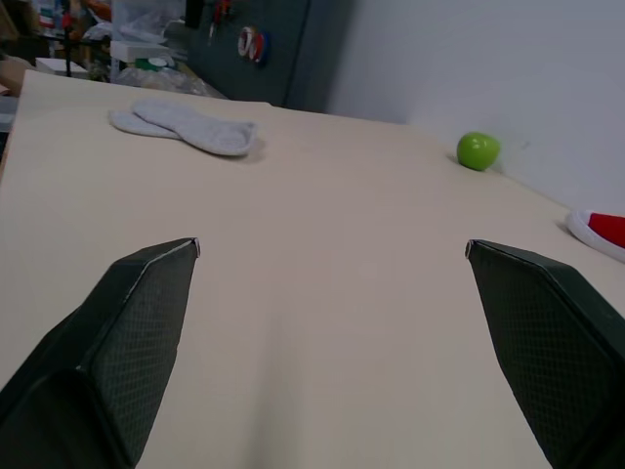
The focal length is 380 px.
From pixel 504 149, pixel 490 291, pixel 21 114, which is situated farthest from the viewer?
pixel 504 149

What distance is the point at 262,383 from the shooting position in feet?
0.612

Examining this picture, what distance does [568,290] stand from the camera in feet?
0.219

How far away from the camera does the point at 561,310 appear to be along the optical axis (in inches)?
2.58

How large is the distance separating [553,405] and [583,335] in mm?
16

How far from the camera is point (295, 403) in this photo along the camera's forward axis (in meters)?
0.181

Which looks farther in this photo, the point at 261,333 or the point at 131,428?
the point at 261,333

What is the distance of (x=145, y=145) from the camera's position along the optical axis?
1.391ft

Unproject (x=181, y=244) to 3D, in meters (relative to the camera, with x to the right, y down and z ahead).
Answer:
(-0.032, 0.003, 0.093)

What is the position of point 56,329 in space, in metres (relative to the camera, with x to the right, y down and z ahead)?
(-0.040, 0.015, 0.059)

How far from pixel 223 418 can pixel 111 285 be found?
0.123m

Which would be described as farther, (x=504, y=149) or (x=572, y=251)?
(x=504, y=149)

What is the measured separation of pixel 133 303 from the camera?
0.066 metres

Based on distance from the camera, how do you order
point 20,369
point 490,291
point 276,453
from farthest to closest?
point 276,453 > point 490,291 > point 20,369

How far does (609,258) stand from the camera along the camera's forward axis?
0.468 metres

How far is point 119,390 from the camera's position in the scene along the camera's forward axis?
6.1cm

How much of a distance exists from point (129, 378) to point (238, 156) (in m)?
0.423

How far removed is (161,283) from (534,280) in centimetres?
7.4

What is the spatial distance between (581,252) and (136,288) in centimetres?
53.5

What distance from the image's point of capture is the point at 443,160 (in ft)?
2.348

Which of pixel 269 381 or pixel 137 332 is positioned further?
pixel 269 381

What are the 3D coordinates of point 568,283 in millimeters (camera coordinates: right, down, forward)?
(46, 10, 68)

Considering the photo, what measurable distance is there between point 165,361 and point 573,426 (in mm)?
75
